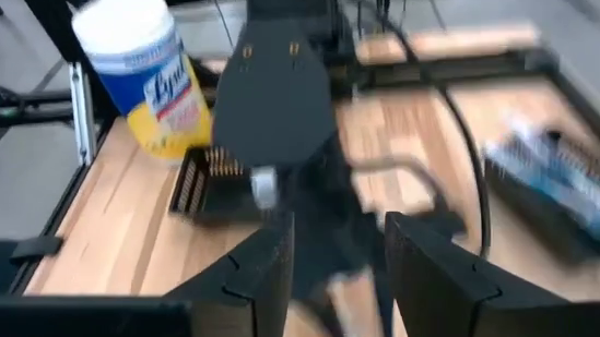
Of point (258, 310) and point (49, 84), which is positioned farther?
point (49, 84)

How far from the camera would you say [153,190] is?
49.8cm

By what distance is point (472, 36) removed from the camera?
0.662 metres

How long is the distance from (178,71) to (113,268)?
9.84 inches

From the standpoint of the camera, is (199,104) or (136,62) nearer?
(136,62)

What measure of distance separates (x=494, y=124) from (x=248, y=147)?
0.469 m

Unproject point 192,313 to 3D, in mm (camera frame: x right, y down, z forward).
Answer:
(-11, 15, 36)

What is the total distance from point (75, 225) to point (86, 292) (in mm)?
109

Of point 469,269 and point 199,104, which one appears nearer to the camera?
point 469,269

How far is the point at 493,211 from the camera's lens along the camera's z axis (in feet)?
1.359

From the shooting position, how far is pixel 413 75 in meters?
0.595

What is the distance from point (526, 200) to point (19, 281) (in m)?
0.589

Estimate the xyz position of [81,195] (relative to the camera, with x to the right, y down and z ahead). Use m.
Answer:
(-0.311, 0.039, 0.508)

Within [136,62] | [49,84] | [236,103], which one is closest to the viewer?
[236,103]

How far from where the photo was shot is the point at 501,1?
98.74 inches

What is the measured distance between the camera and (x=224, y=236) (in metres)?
0.435

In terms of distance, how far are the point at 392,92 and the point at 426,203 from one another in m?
0.227

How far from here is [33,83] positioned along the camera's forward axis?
239.7 centimetres

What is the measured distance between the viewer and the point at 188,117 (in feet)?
1.575

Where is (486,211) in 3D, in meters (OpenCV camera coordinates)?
(0.218, 0.050, 0.408)

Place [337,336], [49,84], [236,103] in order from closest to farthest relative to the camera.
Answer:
[236,103], [337,336], [49,84]

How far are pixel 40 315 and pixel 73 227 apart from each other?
517 millimetres

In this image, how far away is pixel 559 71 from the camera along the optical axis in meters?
0.547
